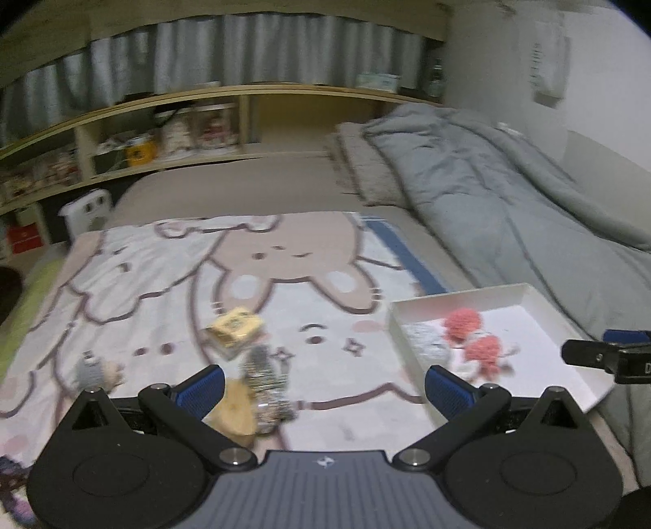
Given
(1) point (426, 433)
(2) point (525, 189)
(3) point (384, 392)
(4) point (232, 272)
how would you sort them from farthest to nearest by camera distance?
(2) point (525, 189), (4) point (232, 272), (3) point (384, 392), (1) point (426, 433)

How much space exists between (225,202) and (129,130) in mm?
817

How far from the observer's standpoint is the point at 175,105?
89.9 cm

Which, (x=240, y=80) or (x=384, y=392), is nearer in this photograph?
(x=384, y=392)

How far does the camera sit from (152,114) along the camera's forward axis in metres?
0.890

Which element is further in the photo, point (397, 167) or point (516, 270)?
point (397, 167)

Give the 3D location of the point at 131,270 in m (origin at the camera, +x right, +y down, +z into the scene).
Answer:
(-0.379, -0.054, 0.504)

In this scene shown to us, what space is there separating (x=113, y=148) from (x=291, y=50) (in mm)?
907

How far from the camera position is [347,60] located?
1.139m

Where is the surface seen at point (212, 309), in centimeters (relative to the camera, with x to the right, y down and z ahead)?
(-17.8, 1.8, 45.3)

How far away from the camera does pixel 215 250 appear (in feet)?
1.905

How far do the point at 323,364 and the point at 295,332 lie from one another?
69 millimetres

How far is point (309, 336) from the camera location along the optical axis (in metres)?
0.437

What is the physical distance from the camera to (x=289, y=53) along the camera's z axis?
1.065 metres

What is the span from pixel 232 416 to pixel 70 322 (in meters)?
0.354

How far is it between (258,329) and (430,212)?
561 millimetres

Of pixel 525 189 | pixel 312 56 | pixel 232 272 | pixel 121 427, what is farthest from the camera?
pixel 312 56

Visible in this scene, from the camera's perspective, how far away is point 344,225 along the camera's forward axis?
0.686 meters

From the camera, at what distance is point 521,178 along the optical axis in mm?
728

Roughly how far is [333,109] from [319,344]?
1.262 metres

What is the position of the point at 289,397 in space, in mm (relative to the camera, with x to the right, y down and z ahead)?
(-45, 121, 355)

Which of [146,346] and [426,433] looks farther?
[146,346]

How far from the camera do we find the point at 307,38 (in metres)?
1.024
